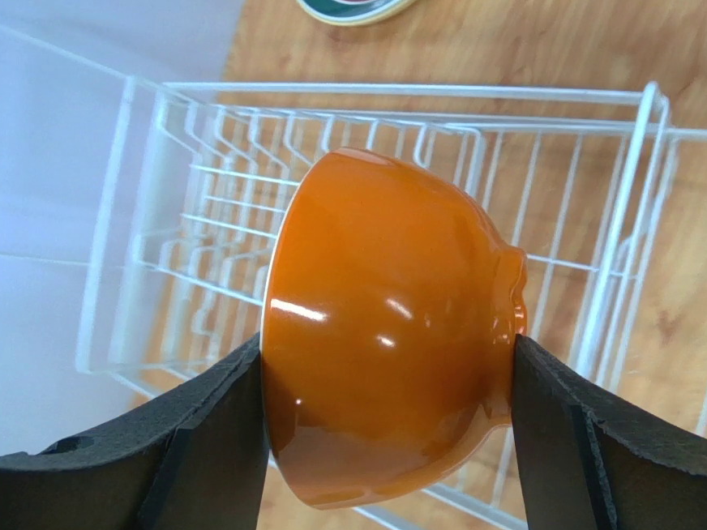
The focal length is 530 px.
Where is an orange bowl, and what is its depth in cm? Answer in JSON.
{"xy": [393, 312], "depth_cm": 12.4}
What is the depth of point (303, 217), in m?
0.13
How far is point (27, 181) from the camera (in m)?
0.47
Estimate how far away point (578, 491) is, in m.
0.09
